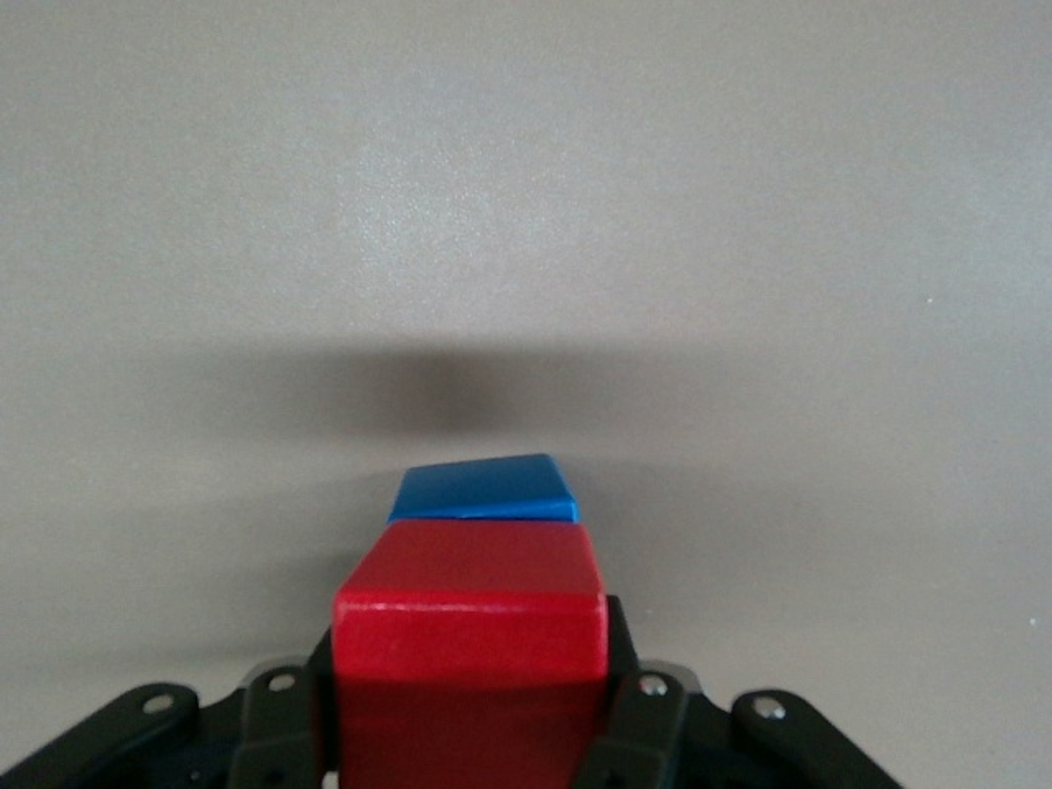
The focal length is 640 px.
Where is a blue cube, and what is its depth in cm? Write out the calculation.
Position in the image: (485, 490)
Endpoints: (399, 489), (567, 488)
Size in the image = sqrt((567 - 399)^2 + (489 - 488)^2) = 168 px
True size ≈ 4.9 cm
Distance = focal length * true size / size in the image = 640 * 4.9 / 168 = 18.7 cm
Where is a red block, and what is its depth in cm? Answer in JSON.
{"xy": [470, 641], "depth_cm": 11.9}
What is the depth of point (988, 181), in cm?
21.2
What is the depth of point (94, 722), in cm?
10.4
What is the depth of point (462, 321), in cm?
20.2
